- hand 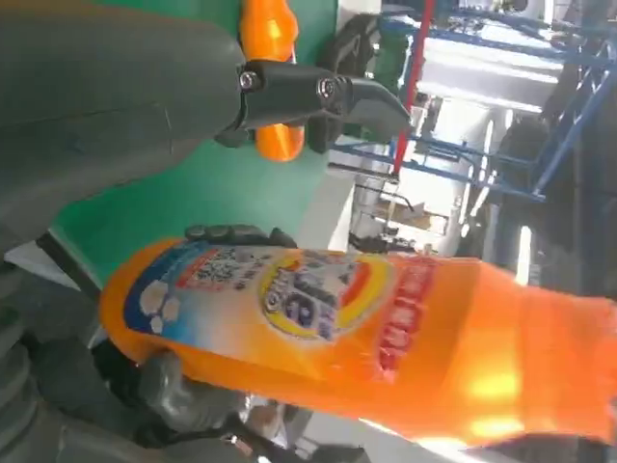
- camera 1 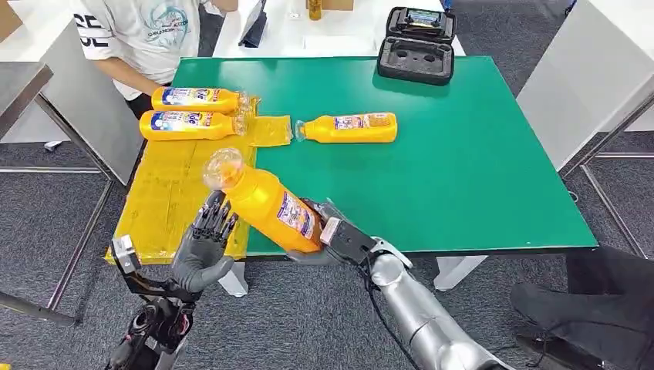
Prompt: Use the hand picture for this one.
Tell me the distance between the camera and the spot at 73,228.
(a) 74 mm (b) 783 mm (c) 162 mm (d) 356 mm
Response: d

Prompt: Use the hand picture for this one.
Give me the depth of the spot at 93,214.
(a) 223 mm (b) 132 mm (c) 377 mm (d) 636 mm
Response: c

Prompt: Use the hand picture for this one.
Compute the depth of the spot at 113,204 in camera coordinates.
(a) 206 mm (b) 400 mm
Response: b

